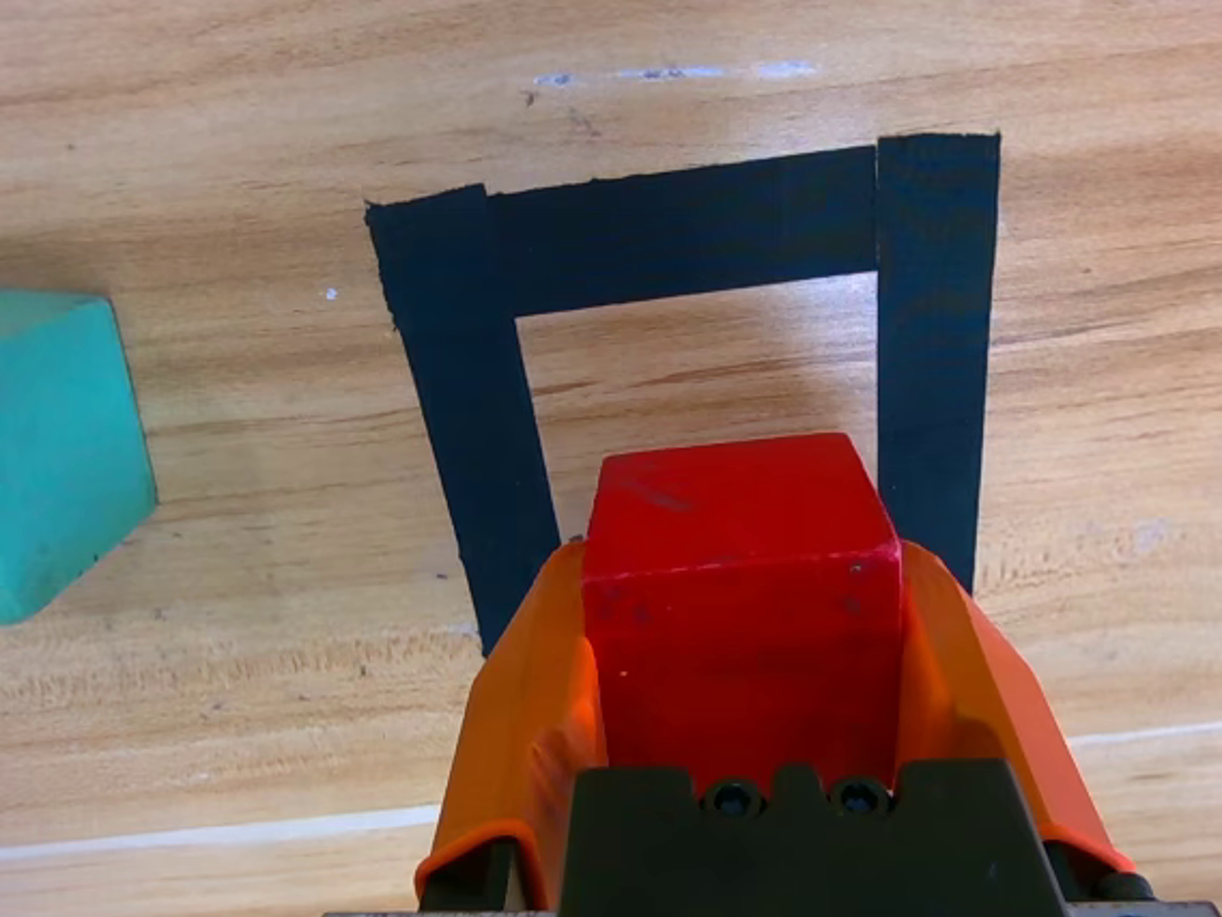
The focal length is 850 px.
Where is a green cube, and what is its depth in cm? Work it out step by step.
Location: (74, 453)
Edges: (77, 295), (77, 575)
Size in pixels = 575 − 295 = 280 px
True size ≈ 4.5 cm
Distance = focal length × true size / size in pixels = 850 × 4.5 / 280 = 13.7 cm
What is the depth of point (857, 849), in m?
0.072
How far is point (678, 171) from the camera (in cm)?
13.5
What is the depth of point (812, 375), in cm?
15.1
